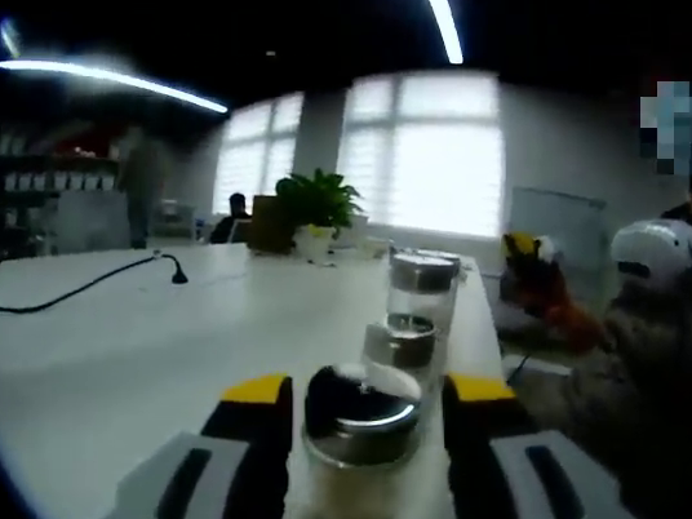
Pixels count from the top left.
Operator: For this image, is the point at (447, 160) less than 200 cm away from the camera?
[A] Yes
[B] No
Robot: [B] No
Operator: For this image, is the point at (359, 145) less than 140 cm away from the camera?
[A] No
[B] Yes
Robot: [A] No
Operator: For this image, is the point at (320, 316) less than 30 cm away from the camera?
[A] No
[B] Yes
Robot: [A] No
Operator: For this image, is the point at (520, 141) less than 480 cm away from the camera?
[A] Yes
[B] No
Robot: [A] Yes
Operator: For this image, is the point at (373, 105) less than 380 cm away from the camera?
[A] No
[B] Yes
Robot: [B] Yes
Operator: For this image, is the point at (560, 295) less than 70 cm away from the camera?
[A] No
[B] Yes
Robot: [B] Yes
